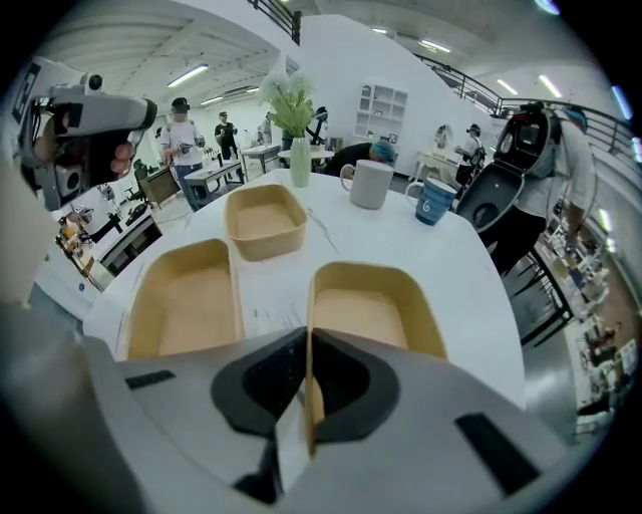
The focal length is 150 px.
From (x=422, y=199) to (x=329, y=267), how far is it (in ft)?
0.969

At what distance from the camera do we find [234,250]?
21.6 cm

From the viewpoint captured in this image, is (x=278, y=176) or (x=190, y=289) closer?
(x=190, y=289)

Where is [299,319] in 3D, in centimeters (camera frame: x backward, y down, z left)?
(-15.3, 6.8, 1.3)

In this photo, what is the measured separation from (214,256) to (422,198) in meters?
0.410

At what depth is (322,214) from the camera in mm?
300

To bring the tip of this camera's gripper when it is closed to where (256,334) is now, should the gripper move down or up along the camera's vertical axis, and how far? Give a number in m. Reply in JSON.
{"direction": "down", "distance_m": 0.027}

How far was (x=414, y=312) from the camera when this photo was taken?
0.455 feet

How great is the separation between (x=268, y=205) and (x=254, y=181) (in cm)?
19.8

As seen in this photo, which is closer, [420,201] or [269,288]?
[269,288]

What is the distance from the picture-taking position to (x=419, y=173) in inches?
107.65

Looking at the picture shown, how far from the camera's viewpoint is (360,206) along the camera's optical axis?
1.080ft

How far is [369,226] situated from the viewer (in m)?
0.280

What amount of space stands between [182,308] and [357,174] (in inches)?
15.08

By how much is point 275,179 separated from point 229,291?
397mm

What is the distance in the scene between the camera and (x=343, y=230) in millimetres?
265

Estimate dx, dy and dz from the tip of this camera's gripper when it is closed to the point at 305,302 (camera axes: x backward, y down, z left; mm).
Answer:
(-61, 0, 1)

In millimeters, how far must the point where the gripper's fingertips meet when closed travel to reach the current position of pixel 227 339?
95

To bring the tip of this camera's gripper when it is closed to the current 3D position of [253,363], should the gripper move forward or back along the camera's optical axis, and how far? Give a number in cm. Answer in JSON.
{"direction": "back", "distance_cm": 4.9}

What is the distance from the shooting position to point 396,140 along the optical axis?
2.510m

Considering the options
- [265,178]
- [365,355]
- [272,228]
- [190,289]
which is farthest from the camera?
[265,178]

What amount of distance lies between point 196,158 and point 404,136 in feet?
12.489

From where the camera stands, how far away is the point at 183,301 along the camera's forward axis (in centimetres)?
14.7

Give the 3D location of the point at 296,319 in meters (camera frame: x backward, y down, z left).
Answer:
(-0.153, 0.068, 0.017)

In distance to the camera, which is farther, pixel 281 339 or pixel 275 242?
pixel 275 242

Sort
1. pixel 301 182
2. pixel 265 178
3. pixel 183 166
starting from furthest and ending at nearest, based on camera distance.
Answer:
pixel 183 166 > pixel 265 178 > pixel 301 182

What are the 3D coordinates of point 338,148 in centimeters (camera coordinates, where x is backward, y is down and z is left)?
(-276.3, -227.5, -55.7)
